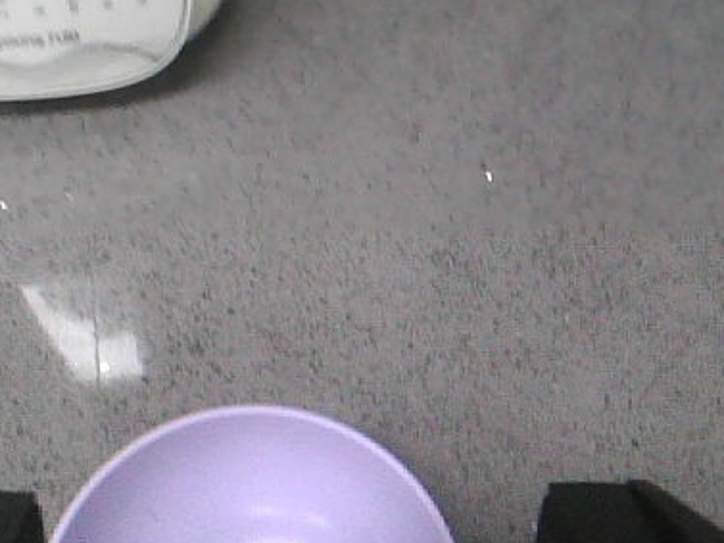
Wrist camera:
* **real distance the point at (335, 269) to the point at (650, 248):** 15.1 cm
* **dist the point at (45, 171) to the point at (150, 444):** 19.0 cm
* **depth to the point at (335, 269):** 43.4 cm
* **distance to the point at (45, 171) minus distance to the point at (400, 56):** -6.8 cm
